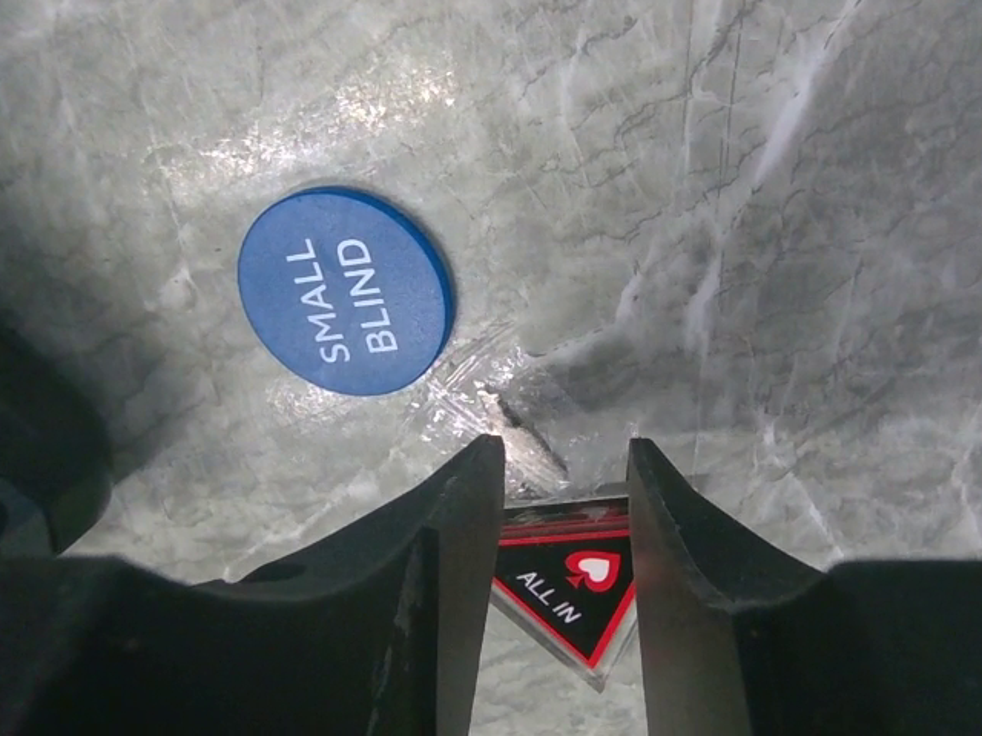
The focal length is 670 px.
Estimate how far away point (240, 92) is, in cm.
13.4
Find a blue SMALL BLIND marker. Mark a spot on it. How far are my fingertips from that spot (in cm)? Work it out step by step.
Where the fingertips would meet: at (561, 448), depth ≈ 14.9 cm
Blue SMALL BLIND marker: at (342, 275), depth ≈ 14.6 cm
Ahead = object depth − fingertip depth = 14.6 − 14.9 = -0.3 cm
Right of the fingertips ≈ -4.8 cm
Down from the fingertips ≈ -3.8 cm
Straight-line distance = √(ahead² + right² + down²) = √((-0.3)² + (-4.8)² + (-3.8)²) = 6.1 cm
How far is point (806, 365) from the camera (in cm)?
14.8
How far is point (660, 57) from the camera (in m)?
0.123
